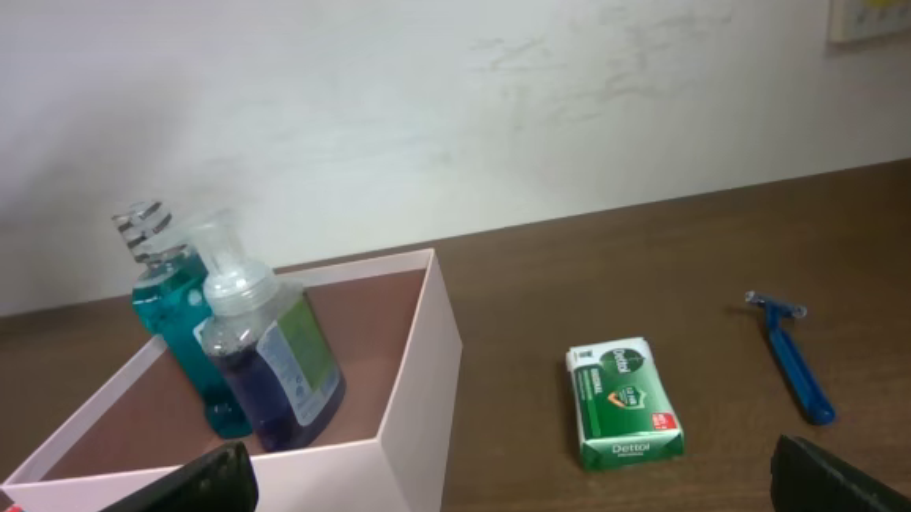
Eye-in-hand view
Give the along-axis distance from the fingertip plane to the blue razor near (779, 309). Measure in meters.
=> 0.262 meters
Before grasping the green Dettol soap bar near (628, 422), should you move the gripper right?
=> yep
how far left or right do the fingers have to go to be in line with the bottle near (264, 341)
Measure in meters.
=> left 0.149 meters
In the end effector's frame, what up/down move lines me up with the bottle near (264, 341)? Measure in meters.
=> down 0.095 meters
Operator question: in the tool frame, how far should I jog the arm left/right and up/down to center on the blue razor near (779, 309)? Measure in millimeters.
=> right 204 millimeters; down 103 millimeters
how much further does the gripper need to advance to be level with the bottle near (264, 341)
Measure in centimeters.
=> 20.1 centimeters
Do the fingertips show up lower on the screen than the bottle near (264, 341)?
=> yep
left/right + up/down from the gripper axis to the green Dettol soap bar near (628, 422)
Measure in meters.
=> right 0.071 meters; down 0.121 meters
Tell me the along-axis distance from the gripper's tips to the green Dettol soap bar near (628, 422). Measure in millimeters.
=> 158 millimeters
